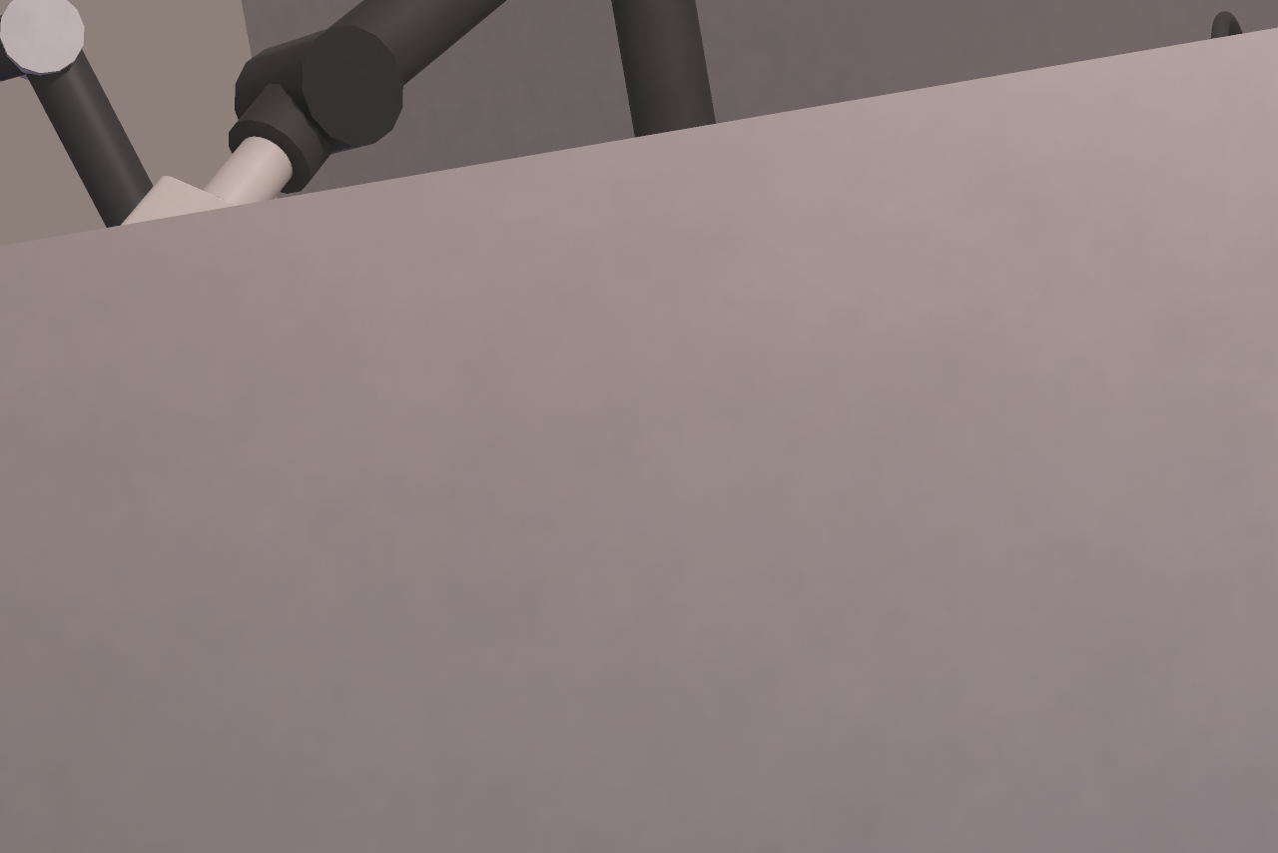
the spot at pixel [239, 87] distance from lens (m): 1.5
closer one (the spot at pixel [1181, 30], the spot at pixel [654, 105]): spot at pixel [654, 105]
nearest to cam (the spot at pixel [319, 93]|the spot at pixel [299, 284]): spot at pixel [299, 284]
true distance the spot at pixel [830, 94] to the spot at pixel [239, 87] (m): 4.1
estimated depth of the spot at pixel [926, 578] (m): 1.0
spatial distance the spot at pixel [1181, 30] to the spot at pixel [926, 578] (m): 4.2
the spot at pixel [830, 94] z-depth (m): 5.5
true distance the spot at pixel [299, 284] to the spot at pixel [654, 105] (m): 0.8
